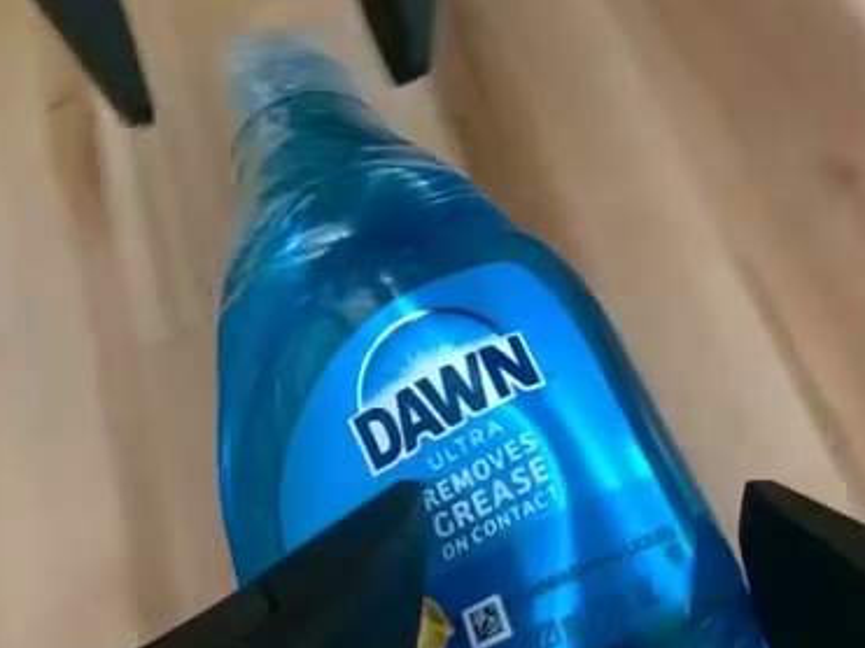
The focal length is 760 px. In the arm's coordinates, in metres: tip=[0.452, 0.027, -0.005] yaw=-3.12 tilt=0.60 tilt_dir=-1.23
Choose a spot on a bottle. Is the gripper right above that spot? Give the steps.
Bottle: at (425, 364)
Spot straight below the gripper: (598, 509)
Gap right in the image ≈ -0.024 m
Gap up in the image ≈ 0.021 m
Image right, in the arm's axes = (cos(yaw), sin(yaw)) = (cos(-3.12), sin(-3.12)) = (-1.000, -0.022)
Image up, in the arm's axes = (-sin(yaw), cos(yaw)) = (0.022, -1.000)
Move = gap right · image right + gap up · image up = -0.024 · (-1.000, -0.022) + 0.021 · (0.022, -1.000) = (0.024, -0.020) m
Target = tip + move = (0.452, 0.027) + (0.024, -0.020) = (0.476, 0.007) m
Distance to move = √(0.024² + (-0.020)²) = 0.031 m
Lined up (within 0.02 m)? 0.031 ≥ 0.02, so no
